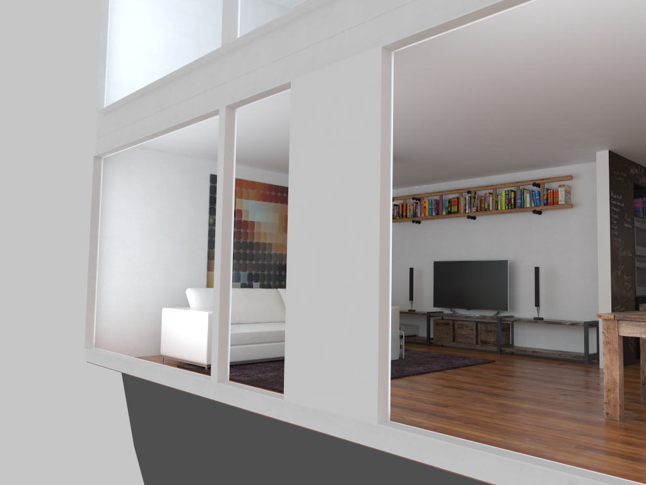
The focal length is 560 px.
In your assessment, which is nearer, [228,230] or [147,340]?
[228,230]

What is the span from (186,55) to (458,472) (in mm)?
6207

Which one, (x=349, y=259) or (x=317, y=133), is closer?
(x=349, y=259)

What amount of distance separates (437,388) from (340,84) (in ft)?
9.50

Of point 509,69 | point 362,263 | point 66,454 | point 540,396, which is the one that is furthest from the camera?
point 66,454

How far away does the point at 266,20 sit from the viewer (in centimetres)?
817

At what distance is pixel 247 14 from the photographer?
26.1ft

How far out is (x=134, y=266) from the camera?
21.8 feet

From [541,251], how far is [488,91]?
362cm

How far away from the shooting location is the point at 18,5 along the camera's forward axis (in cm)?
669

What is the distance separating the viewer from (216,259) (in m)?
4.25

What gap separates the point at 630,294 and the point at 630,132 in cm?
212

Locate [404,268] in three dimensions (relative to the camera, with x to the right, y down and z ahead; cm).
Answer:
(134, 43, 921)

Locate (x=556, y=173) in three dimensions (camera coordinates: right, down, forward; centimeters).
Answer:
(311, -91, 747)

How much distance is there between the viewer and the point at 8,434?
20.5 feet

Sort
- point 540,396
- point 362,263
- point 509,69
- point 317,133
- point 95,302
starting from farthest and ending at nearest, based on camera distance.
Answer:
point 95,302 → point 540,396 → point 509,69 → point 317,133 → point 362,263

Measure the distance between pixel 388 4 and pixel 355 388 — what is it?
223 cm

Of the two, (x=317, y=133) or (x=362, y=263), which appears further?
(x=317, y=133)

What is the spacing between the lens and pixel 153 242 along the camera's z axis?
6819 millimetres

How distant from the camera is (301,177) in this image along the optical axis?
3.59 m

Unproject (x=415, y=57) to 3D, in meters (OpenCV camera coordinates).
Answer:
(0.65, -1.30, 3.92)

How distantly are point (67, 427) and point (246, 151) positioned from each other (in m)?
4.03

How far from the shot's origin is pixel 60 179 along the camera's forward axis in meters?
7.59
